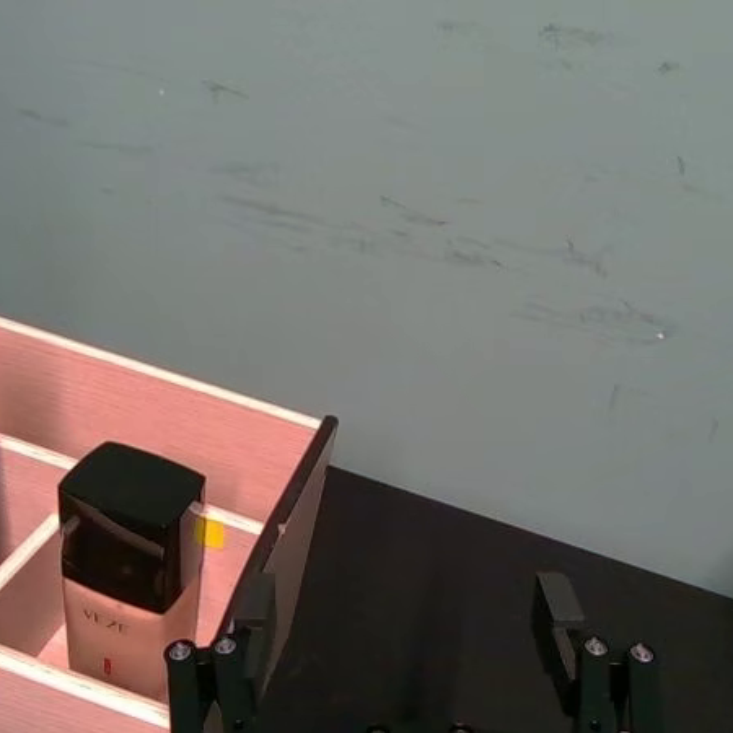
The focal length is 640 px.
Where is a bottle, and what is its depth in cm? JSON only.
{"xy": [131, 549], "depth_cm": 19.0}
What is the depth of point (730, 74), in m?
0.298
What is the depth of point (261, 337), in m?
0.430
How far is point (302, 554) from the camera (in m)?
0.280
